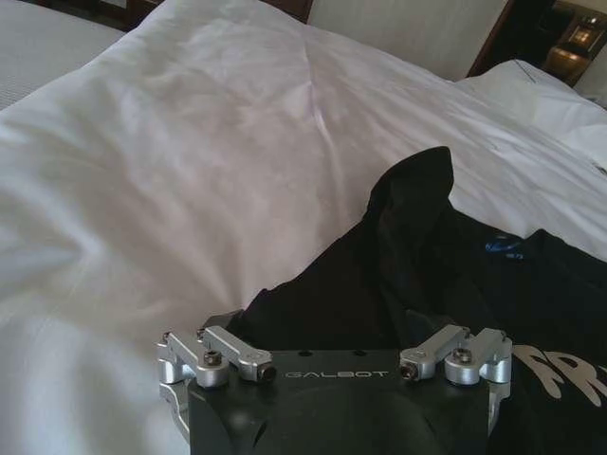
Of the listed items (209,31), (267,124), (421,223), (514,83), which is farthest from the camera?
(514,83)

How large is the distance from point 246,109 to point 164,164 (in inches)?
7.04

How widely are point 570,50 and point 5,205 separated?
2608 mm

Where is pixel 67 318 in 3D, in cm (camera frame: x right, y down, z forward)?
(-10.9, 3.9, 17.0)

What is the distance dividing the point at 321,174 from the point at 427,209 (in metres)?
0.111

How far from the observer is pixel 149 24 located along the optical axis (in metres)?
0.665

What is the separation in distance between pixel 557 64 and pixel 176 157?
2.466 metres

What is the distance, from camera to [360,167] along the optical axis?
0.402m

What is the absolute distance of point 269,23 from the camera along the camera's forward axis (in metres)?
0.965

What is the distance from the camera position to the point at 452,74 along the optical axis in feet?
10.907

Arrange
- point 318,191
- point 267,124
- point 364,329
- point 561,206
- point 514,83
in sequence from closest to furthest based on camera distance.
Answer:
point 364,329
point 318,191
point 267,124
point 561,206
point 514,83

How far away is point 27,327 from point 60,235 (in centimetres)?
6.5

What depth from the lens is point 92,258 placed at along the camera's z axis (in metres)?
0.204

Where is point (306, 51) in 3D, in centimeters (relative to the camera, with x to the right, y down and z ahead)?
(0.2, -38.6, 79.4)

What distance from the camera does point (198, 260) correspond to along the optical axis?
235 mm

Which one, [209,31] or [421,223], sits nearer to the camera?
[421,223]

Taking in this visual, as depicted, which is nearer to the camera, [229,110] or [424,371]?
[424,371]

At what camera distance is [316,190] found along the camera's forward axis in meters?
0.336

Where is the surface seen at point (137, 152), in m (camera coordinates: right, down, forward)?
(-0.138, -0.066, 0.305)

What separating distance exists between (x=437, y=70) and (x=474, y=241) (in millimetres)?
3382

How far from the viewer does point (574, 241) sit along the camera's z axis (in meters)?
0.470

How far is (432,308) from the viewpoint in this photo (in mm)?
243

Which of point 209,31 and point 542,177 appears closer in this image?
point 542,177
